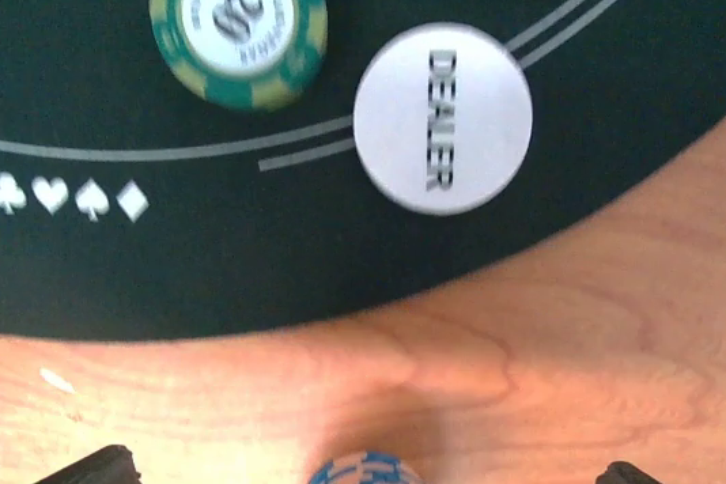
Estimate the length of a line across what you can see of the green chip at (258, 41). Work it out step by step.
True size: about 3.9 cm
Endpoints: (157, 41), (325, 41)
Apparent size = 325 - 157 = 168 px
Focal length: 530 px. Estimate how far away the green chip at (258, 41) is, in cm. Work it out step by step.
Distance = focal length * true size / apparent size = 530 * 3.9 / 168 = 12.3 cm
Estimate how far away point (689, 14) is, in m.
0.14
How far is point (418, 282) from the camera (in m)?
0.15
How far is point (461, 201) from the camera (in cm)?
14.2
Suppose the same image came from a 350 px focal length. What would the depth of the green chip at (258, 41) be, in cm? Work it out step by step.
Distance = focal length * true size / apparent size = 350 * 3.9 / 168 = 8.1 cm
